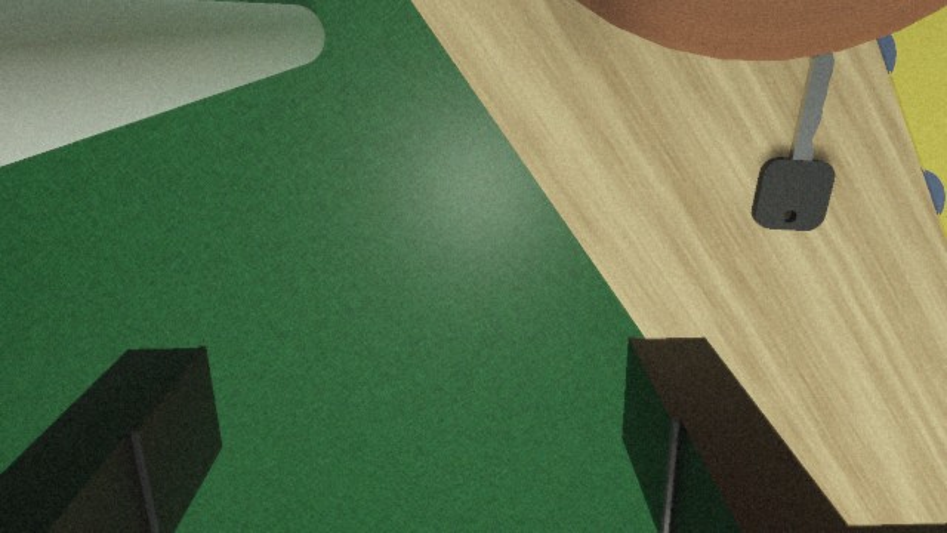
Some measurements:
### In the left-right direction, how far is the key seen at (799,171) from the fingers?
0.108 metres to the right

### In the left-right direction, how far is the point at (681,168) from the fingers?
0.074 metres to the right

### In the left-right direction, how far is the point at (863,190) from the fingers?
0.130 metres to the right

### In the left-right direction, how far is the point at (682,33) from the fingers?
0.064 metres to the right

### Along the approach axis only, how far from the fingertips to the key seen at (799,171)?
0.080 metres

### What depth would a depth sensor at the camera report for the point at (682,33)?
0.174 metres

